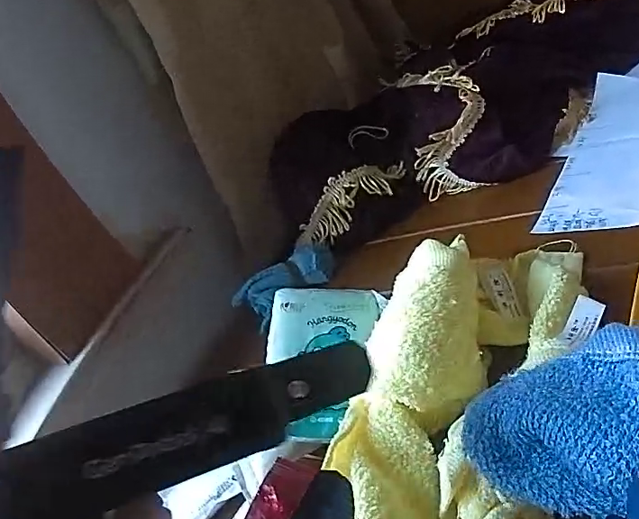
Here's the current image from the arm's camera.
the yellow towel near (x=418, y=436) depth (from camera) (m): 0.22
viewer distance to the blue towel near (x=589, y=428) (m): 0.12
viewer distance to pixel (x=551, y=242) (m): 0.30
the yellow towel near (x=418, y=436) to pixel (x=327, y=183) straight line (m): 0.27
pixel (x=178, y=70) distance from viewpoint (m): 0.42
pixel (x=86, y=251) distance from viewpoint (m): 0.43
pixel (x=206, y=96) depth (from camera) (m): 0.44
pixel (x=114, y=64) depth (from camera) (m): 0.48
